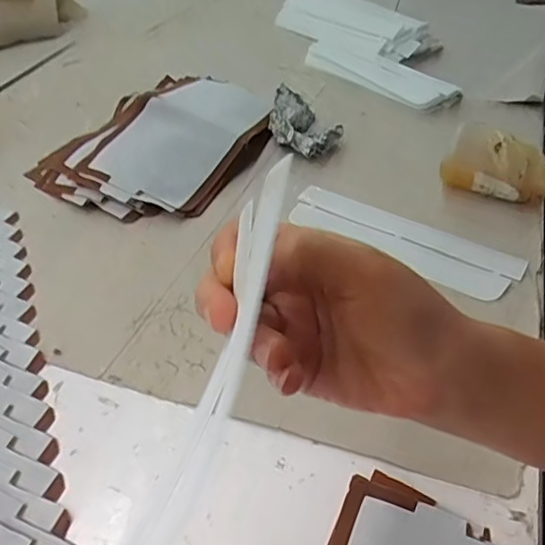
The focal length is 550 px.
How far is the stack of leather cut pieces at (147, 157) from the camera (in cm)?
61.0
